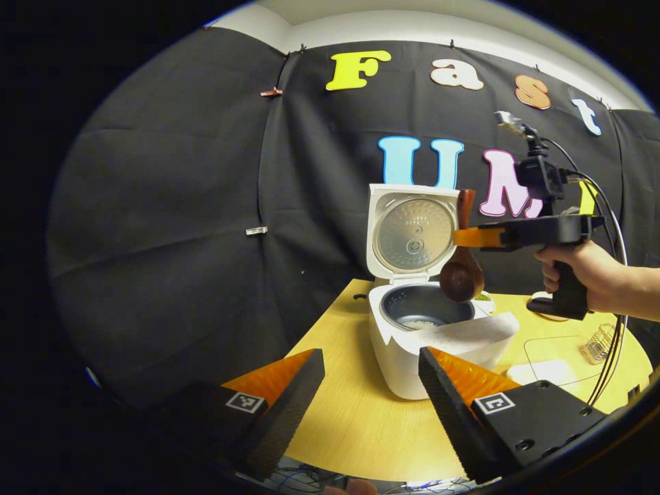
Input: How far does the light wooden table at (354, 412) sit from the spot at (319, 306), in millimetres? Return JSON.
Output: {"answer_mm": 810}
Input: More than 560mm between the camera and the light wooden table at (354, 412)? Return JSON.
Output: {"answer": false}
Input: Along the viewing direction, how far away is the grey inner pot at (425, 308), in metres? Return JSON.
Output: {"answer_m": 0.519}
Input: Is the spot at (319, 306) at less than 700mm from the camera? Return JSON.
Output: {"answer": false}
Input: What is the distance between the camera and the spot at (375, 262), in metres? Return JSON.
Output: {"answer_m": 0.508}
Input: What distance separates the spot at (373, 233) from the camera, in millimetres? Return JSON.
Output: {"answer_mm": 474}
